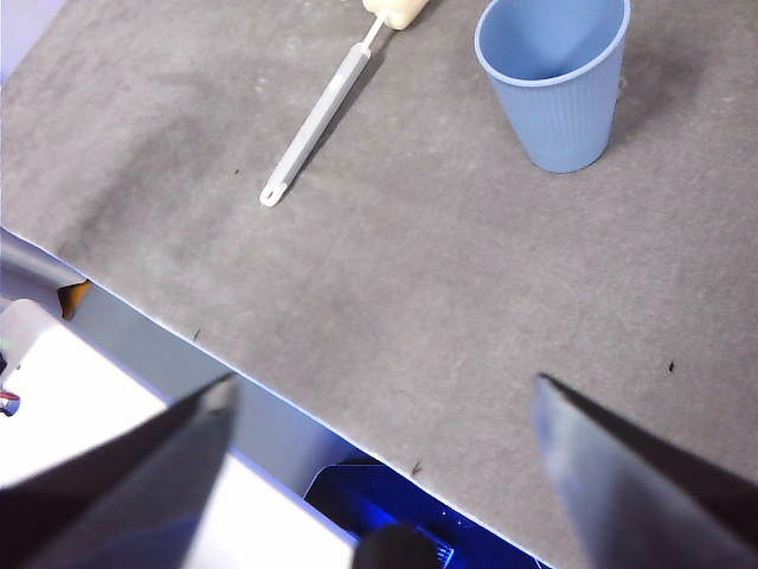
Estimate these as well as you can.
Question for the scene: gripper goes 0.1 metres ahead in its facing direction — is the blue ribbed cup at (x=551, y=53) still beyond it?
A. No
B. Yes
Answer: B
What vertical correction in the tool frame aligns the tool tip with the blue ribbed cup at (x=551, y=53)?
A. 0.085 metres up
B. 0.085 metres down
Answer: A
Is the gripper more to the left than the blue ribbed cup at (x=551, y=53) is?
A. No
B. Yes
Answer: B
